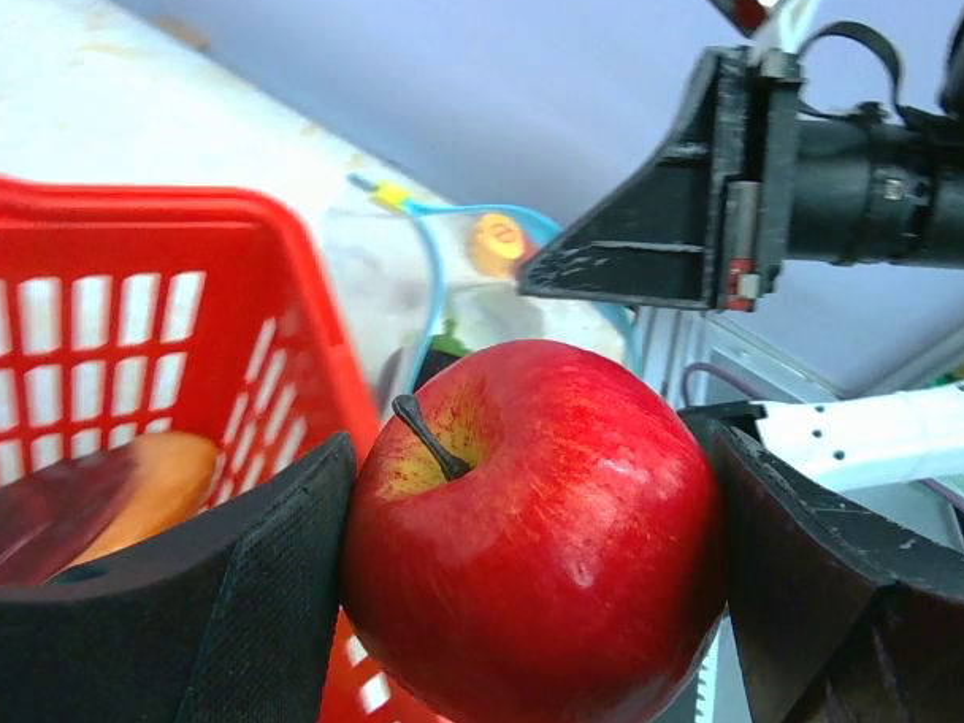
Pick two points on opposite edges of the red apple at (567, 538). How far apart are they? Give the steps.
Physical span ≈ 6.6 cm
Edges: (346, 538), (722, 538)
Apparent span = 722 - 346 = 376 px
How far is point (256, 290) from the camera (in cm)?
27.2
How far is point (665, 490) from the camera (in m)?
0.114
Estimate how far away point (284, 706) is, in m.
0.099
